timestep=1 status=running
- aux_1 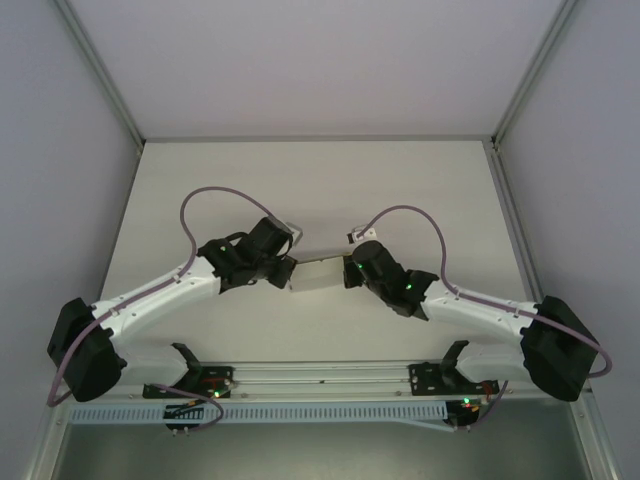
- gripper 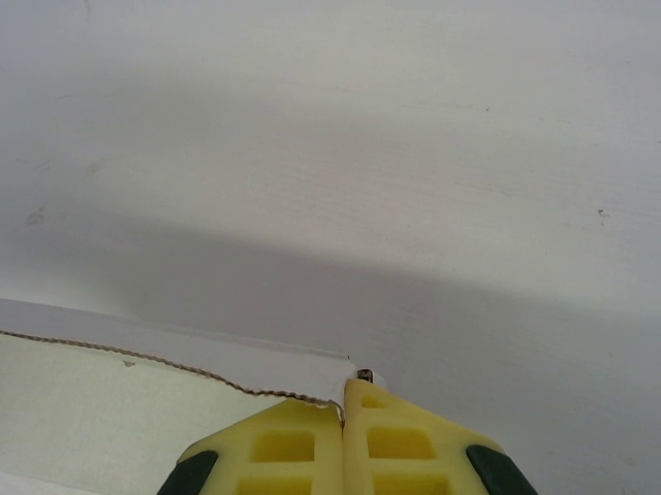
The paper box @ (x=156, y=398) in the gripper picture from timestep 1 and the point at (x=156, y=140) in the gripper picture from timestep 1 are 18.5 centimeters apart.
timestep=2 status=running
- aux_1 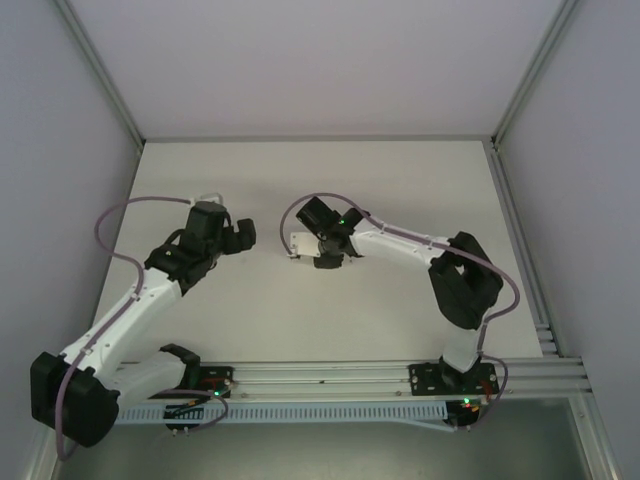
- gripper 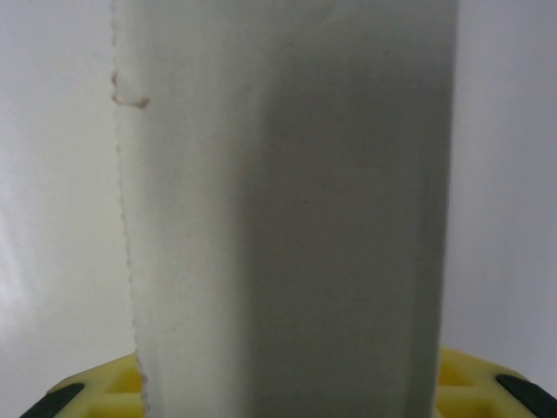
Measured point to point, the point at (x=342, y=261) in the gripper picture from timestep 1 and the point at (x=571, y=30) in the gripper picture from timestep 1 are 23.1 centimeters apart.
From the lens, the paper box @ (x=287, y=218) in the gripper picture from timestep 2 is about 5.0 centimeters away.
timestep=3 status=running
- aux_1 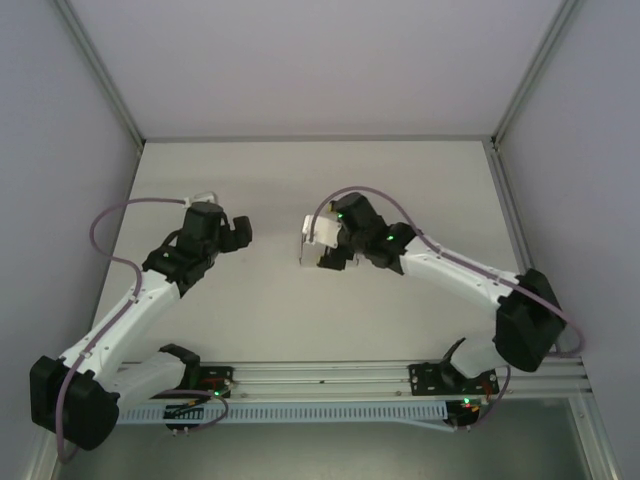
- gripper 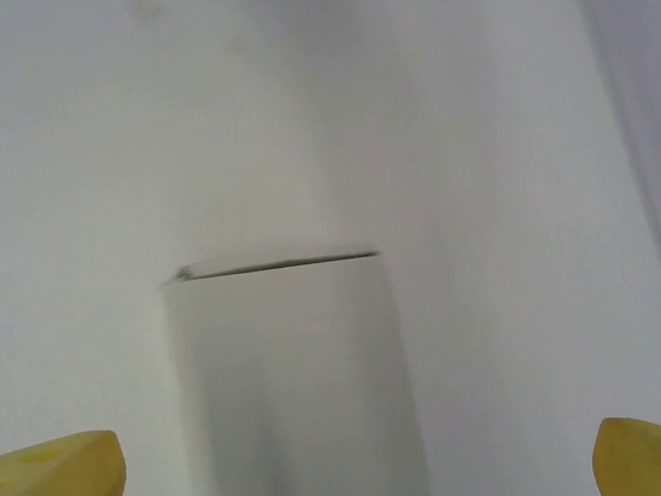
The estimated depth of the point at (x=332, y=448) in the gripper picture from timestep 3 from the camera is 25.1 centimeters.
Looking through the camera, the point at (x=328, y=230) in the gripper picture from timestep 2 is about 5.1 centimeters away.
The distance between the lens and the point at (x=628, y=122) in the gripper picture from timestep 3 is 45.4 centimeters.
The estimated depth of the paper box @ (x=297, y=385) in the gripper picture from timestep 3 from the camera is 25.1 centimeters.
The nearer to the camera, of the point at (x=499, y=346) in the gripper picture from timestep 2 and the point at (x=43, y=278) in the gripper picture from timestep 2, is the point at (x=43, y=278) in the gripper picture from timestep 2.
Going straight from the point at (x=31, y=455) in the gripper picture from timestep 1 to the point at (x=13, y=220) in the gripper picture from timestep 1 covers 16.7 centimeters.
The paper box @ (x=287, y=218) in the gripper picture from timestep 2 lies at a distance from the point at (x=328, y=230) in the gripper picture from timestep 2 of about 0.7 centimeters.
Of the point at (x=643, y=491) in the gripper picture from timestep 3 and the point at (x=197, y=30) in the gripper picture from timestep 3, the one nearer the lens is the point at (x=643, y=491) in the gripper picture from timestep 3.
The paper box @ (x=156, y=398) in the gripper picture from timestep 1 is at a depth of 21.1 centimeters.
